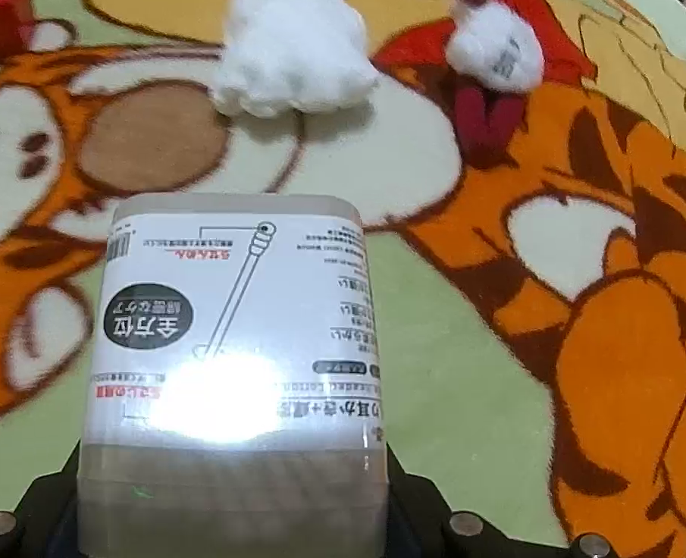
Which is more close to camera, pixel (163, 456) or pixel (23, 104)?
(1) pixel (163, 456) (2) pixel (23, 104)
1
Tell me the distance between pixel (23, 104) and pixel (620, 370).
(1) 0.345 m (2) 0.224 m
1
Guess how far pixel (620, 370) is from the lens.
(1) 0.346 m (2) 0.211 m (3) 0.566 m
2
how far is pixel (114, 449) from pixel (163, 456) in real life
(1) 0.020 m (2) 0.084 m (3) 0.040 m (4) 0.009 m
4
Depth of pixel (474, 198) from the viewer?
(1) 0.359 m (2) 0.227 m
2
